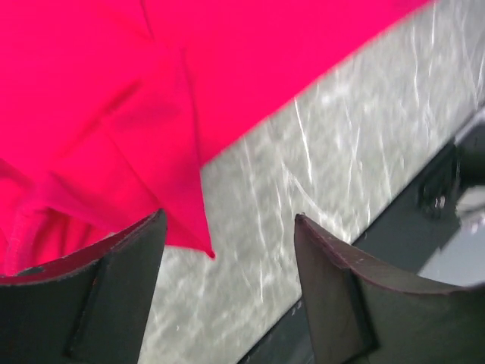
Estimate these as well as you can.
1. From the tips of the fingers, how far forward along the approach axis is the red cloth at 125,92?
~15cm
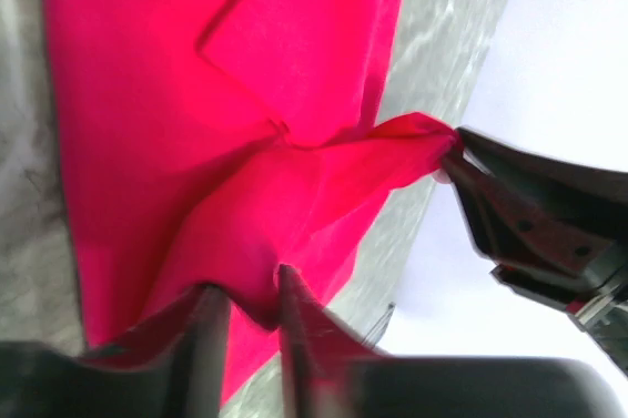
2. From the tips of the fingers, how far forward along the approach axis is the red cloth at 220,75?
~7cm
